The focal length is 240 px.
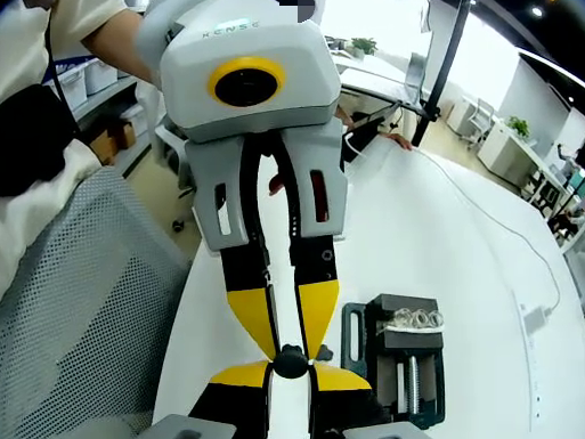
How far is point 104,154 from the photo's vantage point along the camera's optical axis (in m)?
1.210

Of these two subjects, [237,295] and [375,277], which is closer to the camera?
[237,295]

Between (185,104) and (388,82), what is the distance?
0.942 meters

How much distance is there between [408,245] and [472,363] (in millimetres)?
208

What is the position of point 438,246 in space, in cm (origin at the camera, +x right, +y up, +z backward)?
(24.7, -4.0, -35.4)

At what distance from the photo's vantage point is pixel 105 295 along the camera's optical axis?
0.573ft

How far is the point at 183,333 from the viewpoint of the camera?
0.700 ft

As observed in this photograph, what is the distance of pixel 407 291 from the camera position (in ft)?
0.943

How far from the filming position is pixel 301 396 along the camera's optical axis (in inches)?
7.35

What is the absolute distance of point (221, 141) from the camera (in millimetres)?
123

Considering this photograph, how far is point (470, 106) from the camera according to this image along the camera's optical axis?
2.782 metres

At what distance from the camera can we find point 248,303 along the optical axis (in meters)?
0.117

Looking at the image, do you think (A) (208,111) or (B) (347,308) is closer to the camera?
(A) (208,111)

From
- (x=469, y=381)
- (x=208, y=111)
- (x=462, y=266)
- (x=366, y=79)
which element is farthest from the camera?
(x=366, y=79)

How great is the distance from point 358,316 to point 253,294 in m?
0.183

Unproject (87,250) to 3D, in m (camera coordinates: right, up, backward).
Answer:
(-0.185, -0.021, -0.159)

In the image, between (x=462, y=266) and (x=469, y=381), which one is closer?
(x=469, y=381)

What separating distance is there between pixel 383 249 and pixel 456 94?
4.403m

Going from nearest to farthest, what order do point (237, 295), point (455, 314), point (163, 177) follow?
point (237, 295) → point (455, 314) → point (163, 177)

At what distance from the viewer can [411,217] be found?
0.393m

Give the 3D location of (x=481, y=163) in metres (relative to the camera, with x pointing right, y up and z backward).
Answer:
(2.939, 0.971, -2.860)

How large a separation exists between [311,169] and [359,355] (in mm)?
205

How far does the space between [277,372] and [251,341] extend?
124 millimetres
